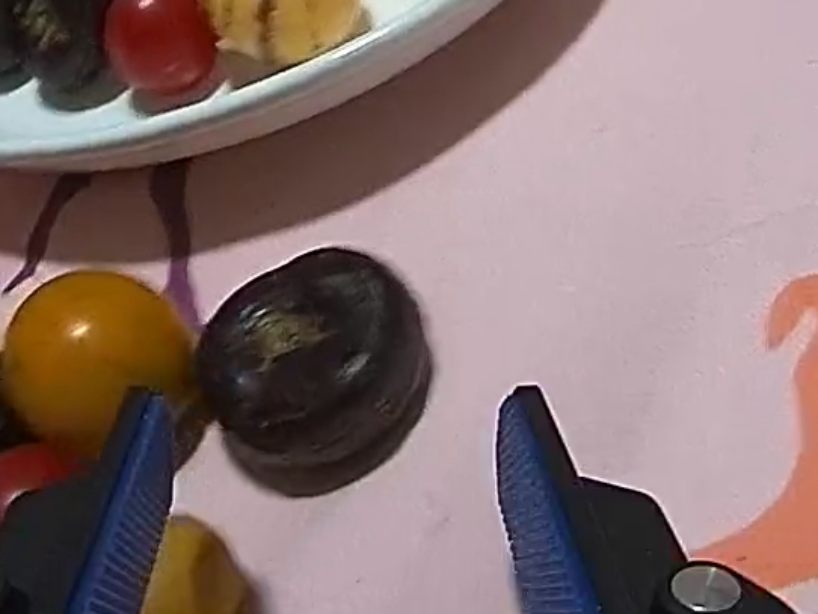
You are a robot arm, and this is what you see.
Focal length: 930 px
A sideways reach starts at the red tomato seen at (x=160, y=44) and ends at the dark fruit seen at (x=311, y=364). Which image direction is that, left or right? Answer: right
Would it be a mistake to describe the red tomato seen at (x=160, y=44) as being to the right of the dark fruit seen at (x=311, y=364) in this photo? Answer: yes
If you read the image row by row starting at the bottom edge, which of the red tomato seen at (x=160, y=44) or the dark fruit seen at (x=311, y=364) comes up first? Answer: the dark fruit
